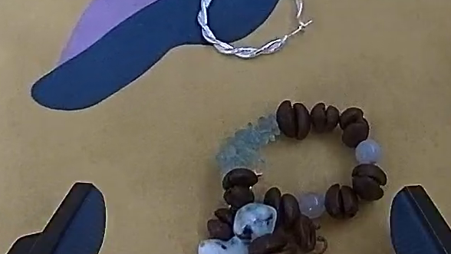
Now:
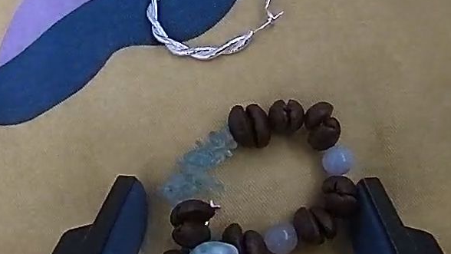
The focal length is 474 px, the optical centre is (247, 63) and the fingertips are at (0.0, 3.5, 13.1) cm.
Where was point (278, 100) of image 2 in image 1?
[318, 102]
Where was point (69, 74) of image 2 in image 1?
[130, 66]
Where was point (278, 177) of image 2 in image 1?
[314, 159]
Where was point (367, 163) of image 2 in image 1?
[384, 148]
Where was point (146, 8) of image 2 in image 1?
[196, 14]
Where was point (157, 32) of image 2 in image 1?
[206, 34]
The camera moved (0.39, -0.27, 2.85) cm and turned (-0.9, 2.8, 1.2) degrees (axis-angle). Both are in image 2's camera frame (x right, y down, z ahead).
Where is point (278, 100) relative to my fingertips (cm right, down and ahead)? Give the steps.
Same point in image 1: (318, 102)
Lens distortion: too large to triangulate
Depth ≈ 12.1 cm
Right of the camera = (x - centre x) × depth / focal length = (278 - 247) × 12.1 / 474 = 0.8 cm
Down from the camera = (y - centre y) × depth / focal length = (100 - 63) × 12.1 / 474 = 0.9 cm
From the fingertips = (right, down, depth) - fingertips = (0.8, 0.9, 12.1) - (0.0, 3.5, 13.1) = (0.8, -2.6, -1.0) cm
Between the fingers? no
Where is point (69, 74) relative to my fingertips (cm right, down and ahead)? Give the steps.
Same point in image 1: (130, 66)
Lens distortion: too large to triangulate
Depth ≈ 13.3 cm
Right of the camera ≈ -5.3 cm
Down from the camera ≈ 0.3 cm
From the fingertips = (right, down, depth) - fingertips = (-5.3, 0.3, 13.3) - (0.0, 3.5, 13.1) = (-5.3, -3.2, 0.2) cm
Between the fingers? no
